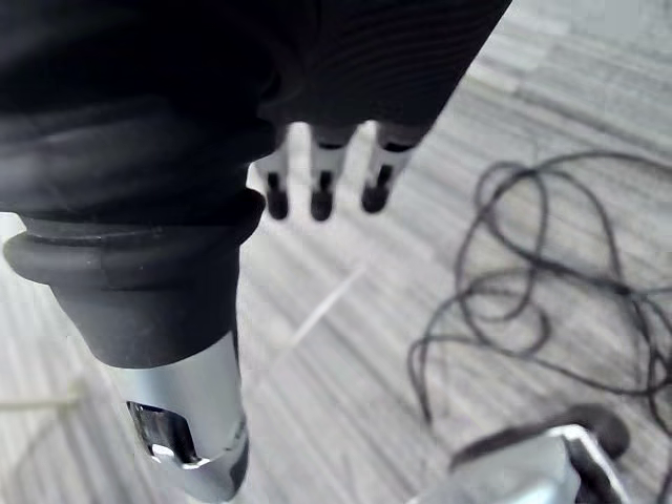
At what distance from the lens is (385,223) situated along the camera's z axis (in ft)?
1.671

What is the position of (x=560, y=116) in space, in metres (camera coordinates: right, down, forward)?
(0.316, -0.202, 0.427)

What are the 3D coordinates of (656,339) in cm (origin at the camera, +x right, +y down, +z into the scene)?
(35.1, 8.0, 33.1)

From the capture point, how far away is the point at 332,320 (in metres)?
0.512

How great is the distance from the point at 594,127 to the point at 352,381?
0.472m

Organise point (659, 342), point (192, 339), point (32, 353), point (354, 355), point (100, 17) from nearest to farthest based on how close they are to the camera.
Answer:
point (100, 17) → point (192, 339) → point (659, 342) → point (354, 355) → point (32, 353)

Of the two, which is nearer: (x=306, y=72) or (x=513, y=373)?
(x=306, y=72)

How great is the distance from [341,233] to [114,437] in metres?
0.677

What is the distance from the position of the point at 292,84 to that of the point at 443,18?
34 mm

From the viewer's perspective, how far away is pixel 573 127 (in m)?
0.416

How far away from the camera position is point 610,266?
365mm

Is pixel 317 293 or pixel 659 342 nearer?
pixel 659 342

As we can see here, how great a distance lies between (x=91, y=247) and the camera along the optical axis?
0.163 feet

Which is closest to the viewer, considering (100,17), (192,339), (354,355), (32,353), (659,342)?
(100,17)

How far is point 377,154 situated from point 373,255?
353 mm

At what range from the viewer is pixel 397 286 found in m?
0.474

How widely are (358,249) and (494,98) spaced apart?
0.991 ft

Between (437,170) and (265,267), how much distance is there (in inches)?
13.65

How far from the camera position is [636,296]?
348mm

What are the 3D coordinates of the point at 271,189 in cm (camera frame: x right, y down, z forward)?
(-3.0, -4.1, 17.3)

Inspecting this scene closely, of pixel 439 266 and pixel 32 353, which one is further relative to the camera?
pixel 32 353

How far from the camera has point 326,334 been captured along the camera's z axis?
0.511 meters

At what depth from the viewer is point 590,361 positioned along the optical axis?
35.3cm
